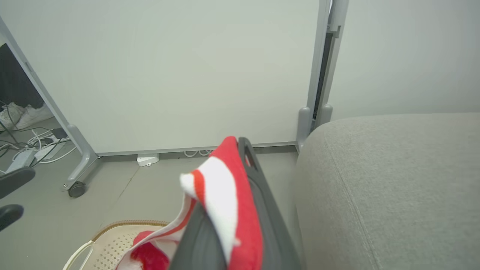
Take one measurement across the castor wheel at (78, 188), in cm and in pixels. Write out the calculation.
Real size: about 6.8 cm
Endpoints: (71, 197), (83, 183)
Size in the image = sqrt((83 - 71)^2 + (197 - 183)^2) = 18 px
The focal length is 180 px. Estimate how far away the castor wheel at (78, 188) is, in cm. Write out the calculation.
Distance = focal length * real size / size in the image = 180 * 6.8 / 18 = 68.0 cm
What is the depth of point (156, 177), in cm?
77.9
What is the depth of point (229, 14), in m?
0.498
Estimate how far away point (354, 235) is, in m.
0.229
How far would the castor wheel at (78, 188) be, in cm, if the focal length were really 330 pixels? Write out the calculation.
Distance = focal length * real size / size in the image = 330 * 6.8 / 18 = 124.7 cm
